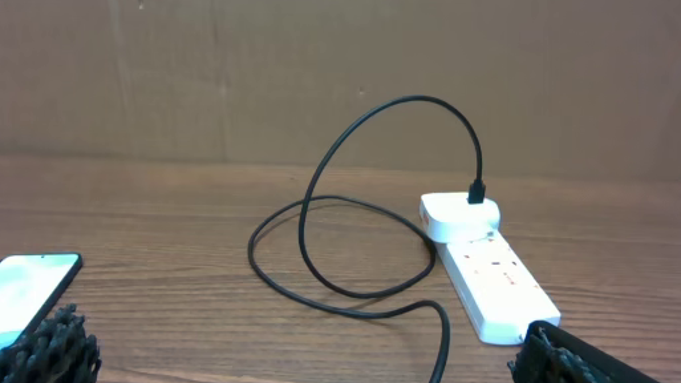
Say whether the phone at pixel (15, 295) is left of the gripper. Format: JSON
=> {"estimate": true}
